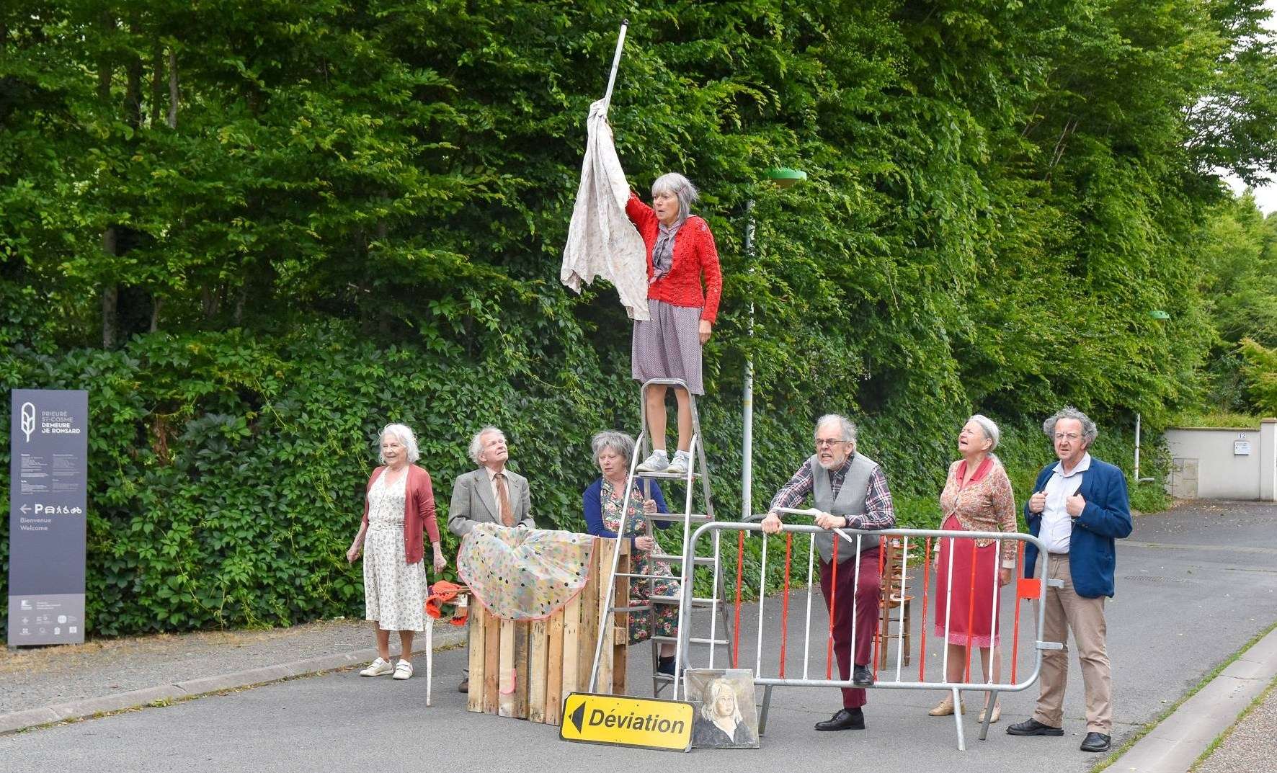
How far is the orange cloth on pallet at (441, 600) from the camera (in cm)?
1609.4
